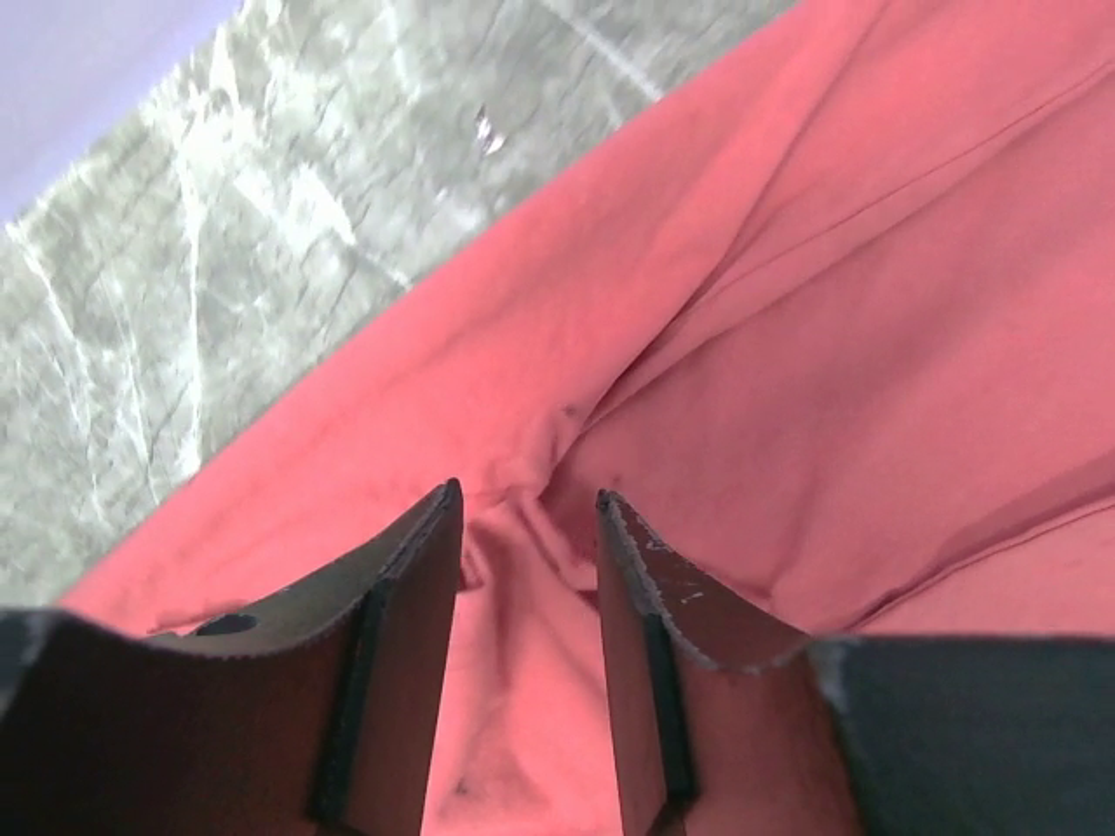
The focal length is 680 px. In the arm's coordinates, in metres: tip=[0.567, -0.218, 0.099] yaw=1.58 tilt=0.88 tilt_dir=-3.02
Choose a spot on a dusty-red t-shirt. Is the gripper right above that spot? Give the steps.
Dusty-red t-shirt: at (837, 314)
Spot straight below the gripper: (567, 476)
Gap right in the image ≈ 0.082 m
Gap up in the image ≈ 0.051 m
Image right, in the arm's axes = (cos(yaw), sin(yaw)) = (cos(1.58), sin(1.58)) = (-0.009, 1.000)
Image up, in the arm's axes = (-sin(yaw), cos(yaw)) = (-1.000, -0.009)
Move = gap right * image right + gap up * image up = 0.082 * (-0.009, 1.000) + 0.051 * (-1.000, -0.009) = (-0.052, 0.082) m
Target = tip + move = (0.567, -0.218) + (-0.052, 0.082) = (0.515, -0.136) m
Distance to move = sqrt((-0.052)^2 + 0.082^2) = 0.097 m
Lined up (within 0.02 m)? 0.097 >= 0.02, so no
